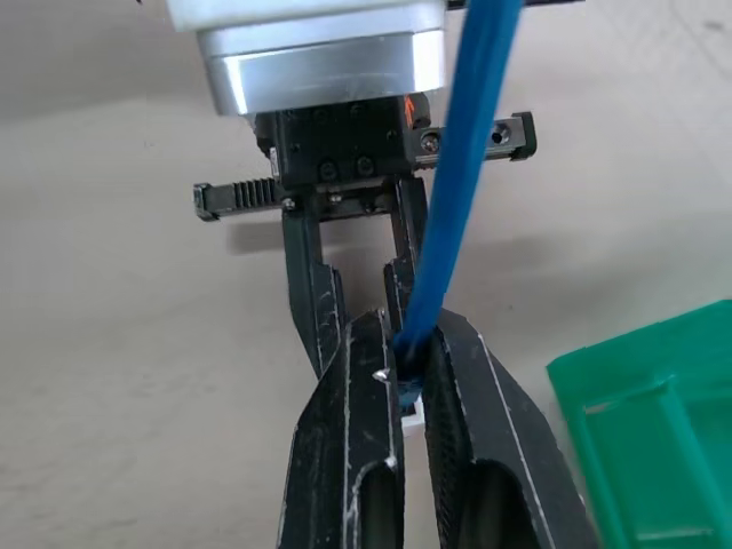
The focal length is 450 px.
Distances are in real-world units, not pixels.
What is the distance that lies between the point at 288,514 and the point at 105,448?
127 mm

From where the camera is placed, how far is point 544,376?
0.17 meters

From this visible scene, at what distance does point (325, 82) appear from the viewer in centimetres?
9.7

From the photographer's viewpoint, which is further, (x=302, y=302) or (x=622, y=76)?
(x=622, y=76)

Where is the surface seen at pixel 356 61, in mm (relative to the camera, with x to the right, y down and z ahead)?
(-1, -45, 93)

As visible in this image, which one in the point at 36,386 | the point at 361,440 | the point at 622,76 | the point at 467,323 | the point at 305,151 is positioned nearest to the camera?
the point at 361,440

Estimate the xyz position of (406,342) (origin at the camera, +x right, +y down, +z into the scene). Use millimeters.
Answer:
(9, 12, 82)

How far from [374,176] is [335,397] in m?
0.08

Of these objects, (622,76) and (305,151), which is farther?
(622,76)

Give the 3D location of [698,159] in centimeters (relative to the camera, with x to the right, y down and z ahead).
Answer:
(17.0, -5.8, 22.2)

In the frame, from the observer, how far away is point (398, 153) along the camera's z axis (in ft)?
0.44

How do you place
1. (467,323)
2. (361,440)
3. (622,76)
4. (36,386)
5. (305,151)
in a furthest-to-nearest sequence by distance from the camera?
(622,76) → (36,386) → (305,151) → (467,323) → (361,440)

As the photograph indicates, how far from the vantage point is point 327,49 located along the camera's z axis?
0.09 meters

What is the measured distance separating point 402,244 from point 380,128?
37mm

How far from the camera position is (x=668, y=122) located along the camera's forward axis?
232 millimetres

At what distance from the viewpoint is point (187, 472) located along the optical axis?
0.15 m

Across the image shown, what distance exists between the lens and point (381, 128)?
0.13 m

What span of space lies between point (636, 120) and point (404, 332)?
22.2 cm

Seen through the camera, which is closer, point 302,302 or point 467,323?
point 467,323

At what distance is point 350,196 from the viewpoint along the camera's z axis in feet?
0.50

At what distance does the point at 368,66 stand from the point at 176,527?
147mm

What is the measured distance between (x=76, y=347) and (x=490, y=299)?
0.523 feet

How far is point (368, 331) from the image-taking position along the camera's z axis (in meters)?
0.08
